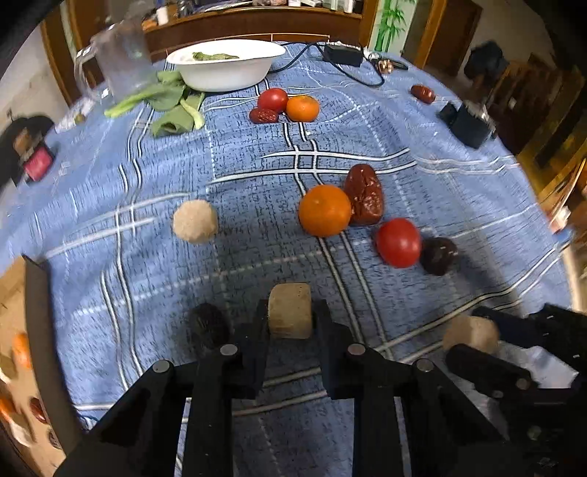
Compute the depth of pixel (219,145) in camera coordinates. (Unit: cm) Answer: 17.7
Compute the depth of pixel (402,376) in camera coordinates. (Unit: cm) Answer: 6.3
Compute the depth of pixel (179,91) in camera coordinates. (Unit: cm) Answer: 20.2
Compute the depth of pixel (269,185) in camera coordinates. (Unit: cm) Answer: 16.2
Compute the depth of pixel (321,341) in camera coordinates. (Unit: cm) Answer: 8.8
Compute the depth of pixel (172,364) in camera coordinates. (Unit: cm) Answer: 6.7
